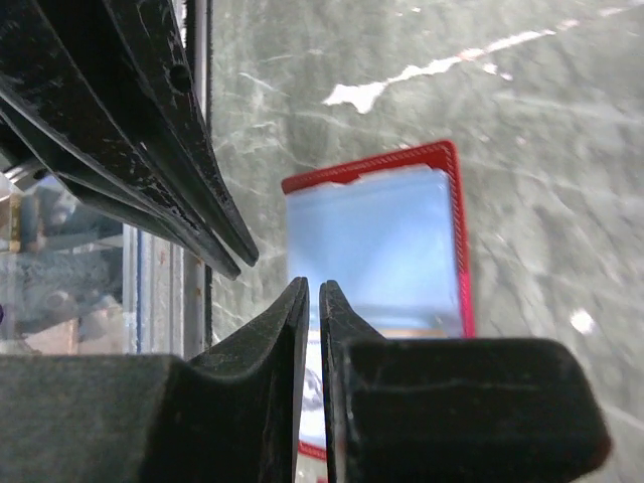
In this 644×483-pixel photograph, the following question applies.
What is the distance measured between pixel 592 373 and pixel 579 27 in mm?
133

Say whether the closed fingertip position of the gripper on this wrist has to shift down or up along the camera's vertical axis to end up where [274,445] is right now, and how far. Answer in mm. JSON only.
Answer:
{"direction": "down", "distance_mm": 17}

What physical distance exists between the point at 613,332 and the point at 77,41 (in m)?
0.21

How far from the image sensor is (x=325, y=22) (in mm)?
228

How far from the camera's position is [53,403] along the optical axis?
0.104 ft

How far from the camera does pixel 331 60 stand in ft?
0.74

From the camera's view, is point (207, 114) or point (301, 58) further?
point (207, 114)

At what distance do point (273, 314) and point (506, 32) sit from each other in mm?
155

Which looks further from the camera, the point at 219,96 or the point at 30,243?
the point at 30,243

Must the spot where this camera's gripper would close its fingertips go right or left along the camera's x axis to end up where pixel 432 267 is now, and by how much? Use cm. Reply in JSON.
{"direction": "right", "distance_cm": 4.8}

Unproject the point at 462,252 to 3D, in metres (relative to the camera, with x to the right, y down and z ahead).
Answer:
(0.057, 0.006, 0.170)

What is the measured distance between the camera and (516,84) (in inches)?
6.52

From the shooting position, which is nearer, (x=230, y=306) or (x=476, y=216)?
(x=476, y=216)

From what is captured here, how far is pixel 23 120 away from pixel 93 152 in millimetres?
20

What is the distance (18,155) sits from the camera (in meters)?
0.14

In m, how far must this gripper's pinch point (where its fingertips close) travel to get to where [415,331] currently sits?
0.06

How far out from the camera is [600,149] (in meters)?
0.15

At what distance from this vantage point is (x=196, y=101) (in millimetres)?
142

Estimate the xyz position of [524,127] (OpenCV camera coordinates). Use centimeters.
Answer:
(8.1, -4.6, 16.3)

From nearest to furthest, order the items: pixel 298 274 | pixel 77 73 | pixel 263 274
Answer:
pixel 77 73 → pixel 298 274 → pixel 263 274

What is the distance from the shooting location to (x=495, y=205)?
6.65 inches

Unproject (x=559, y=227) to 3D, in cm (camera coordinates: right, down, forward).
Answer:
(9.1, -0.4, 15.4)

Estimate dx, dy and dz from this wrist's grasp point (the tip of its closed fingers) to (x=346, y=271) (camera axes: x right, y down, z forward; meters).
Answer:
(0.012, 0.000, 0.051)

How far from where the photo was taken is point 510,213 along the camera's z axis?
166 mm

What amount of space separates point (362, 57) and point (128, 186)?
143mm

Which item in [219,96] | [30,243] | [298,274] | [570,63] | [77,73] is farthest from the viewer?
[30,243]

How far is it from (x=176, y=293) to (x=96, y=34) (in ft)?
0.72
